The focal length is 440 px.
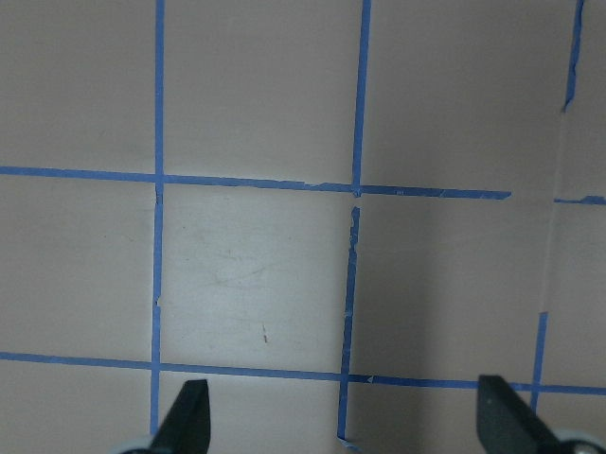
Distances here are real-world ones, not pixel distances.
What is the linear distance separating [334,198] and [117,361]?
0.34m

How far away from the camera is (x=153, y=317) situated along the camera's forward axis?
0.55m

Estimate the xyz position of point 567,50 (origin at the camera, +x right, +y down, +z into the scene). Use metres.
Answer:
(0.307, -0.209, 0.512)

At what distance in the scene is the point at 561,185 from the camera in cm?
52.8

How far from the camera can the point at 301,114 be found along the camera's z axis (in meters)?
0.52

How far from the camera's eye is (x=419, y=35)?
51.2cm

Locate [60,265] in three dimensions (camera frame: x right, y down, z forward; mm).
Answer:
(-306, 45, 547)

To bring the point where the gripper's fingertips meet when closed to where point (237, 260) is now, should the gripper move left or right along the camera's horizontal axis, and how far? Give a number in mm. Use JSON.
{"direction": "left", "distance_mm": 97}

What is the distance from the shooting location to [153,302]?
1.806 feet

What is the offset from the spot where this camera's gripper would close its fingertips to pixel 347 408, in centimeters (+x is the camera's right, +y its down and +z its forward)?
(4.2, 17.2, 40.1)

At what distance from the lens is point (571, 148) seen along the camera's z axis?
52.4cm

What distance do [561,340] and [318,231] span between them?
13.11 inches

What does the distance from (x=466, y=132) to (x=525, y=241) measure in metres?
0.15

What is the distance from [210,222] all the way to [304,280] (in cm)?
13.6

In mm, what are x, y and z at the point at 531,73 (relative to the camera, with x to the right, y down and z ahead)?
(266, -183, 515)

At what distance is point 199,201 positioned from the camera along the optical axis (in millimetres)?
536

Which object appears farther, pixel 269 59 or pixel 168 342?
pixel 168 342

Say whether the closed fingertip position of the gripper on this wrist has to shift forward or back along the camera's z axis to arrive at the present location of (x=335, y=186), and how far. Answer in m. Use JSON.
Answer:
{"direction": "forward", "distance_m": 0.372}

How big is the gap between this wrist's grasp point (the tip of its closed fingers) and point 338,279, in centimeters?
38.5

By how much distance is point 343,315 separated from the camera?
1.800ft

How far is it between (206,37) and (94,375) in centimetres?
44.4

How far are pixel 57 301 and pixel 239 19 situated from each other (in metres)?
0.41

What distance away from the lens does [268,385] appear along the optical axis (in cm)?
55.9
